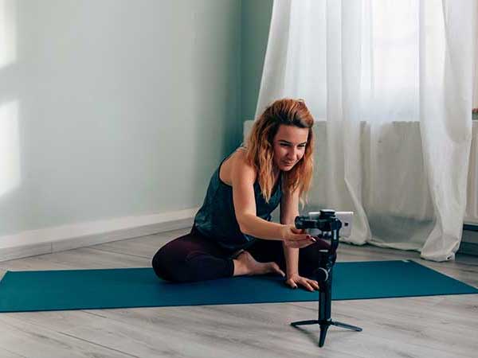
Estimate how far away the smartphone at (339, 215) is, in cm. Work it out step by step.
Edge pixels: (307, 215), (353, 215)
True span across the view: about 12.0 cm
Apparent span = 353 - 307 = 46 px
Focal length: about 650 px
Distance from the camera = focal length * true span / apparent span = 650 * 12.0 / 46 = 169.6 cm
